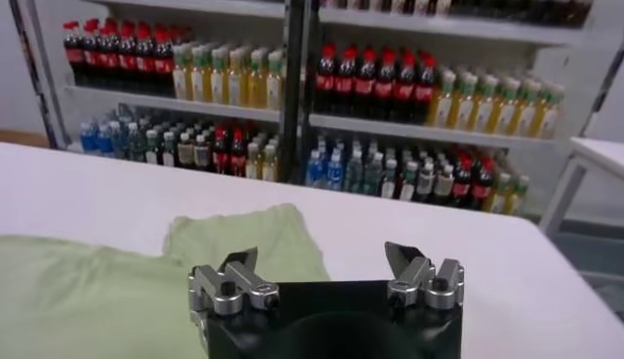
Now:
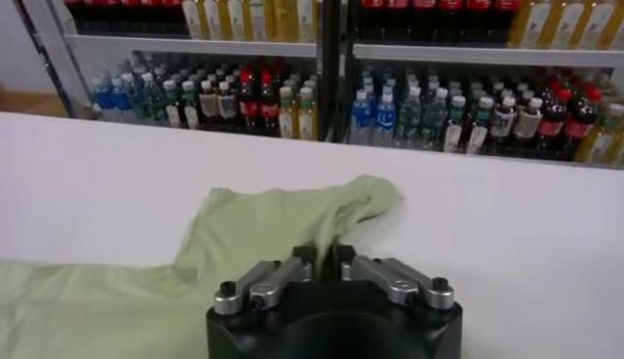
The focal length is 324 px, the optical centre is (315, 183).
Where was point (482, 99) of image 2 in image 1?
[409, 163]
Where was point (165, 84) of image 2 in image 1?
[147, 133]
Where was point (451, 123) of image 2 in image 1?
[386, 180]
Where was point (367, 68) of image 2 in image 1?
[322, 134]
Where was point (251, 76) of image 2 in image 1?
[224, 132]
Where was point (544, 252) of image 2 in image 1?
[383, 241]
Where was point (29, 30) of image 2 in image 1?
[33, 80]
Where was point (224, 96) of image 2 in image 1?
[200, 147]
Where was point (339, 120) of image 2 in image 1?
[296, 174]
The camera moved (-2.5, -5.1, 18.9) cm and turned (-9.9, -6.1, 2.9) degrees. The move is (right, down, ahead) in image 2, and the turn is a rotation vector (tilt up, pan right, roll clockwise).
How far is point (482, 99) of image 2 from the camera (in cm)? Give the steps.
Same point in image 1: (409, 163)
Lens distortion: small
With the camera's turn undone = (409, 163) rotated by (9.9, 6.1, -2.9) degrees = (448, 98)
Disparity in x = 448 − 482 = -34 px
Pixels from centre = 448 − 315 = 133 px
Depth = (focal length × move right − pixels from centre × move ahead) / disparity = (324 × (-2.5) − 133 × 18.9) / (-34) = (-810 − 2513.7) / (-34) = -3323.7 / (-34) = 97.8 cm
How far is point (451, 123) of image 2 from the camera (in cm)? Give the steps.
Same point in image 1: (386, 180)
Lens distortion: small
With the camera's turn undone = (386, 180) rotated by (9.9, 6.1, -2.9) degrees = (423, 118)
Disparity in x = 423 − 451 = -28 px
Pixels from centre = 423 − 315 = 108 px
Depth = (focal length × move right − pixels from centre × move ahead) / disparity = (324 × (-2.5) − 108 × 18.9) / (-28) = (-810 − 2041.2) / (-28) = -2851.2 / (-28) = 101.8 cm
